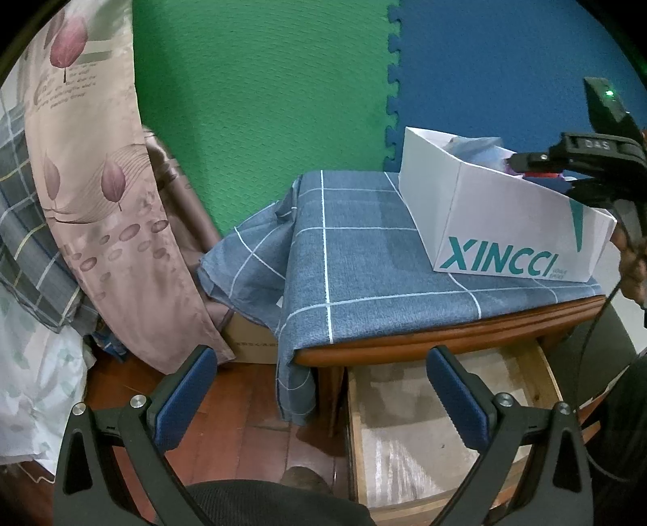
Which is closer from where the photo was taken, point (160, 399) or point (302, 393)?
point (160, 399)

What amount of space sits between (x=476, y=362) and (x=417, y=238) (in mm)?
287

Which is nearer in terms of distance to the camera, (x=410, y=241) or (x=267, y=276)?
(x=410, y=241)

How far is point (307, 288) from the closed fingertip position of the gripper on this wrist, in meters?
0.092

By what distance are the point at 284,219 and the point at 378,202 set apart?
0.217 meters

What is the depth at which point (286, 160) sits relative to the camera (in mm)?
522

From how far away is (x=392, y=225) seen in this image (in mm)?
303

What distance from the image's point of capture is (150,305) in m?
0.457

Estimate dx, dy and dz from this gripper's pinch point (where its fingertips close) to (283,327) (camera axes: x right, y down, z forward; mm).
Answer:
(-33, 10, 76)

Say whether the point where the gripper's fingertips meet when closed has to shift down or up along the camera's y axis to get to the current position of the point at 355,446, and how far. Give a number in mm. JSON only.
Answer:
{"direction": "down", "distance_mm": 167}

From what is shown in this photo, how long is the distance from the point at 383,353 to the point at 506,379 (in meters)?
0.360

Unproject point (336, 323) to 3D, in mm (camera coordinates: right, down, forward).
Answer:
(10, 36, 182)

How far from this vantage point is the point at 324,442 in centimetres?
52.0

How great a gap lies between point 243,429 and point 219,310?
33.1 cm

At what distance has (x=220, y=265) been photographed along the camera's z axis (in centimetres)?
49.3

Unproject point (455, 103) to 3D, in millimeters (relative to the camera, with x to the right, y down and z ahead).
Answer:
(293, -378, 393)

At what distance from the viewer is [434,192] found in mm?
228

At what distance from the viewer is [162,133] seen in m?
0.468

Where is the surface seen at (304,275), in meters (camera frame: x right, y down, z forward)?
(-0.017, 0.001, 0.233)

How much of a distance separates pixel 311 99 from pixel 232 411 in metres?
0.798

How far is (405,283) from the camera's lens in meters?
0.216

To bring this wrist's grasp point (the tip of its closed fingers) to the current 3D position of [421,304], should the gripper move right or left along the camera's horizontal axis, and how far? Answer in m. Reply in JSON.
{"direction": "right", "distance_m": 0.079}

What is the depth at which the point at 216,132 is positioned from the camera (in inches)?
18.94

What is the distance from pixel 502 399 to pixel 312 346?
5.38 inches

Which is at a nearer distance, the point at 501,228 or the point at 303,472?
the point at 501,228

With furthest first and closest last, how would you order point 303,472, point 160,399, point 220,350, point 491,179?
point 220,350, point 303,472, point 491,179, point 160,399

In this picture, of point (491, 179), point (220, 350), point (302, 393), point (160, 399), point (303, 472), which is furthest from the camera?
point (220, 350)
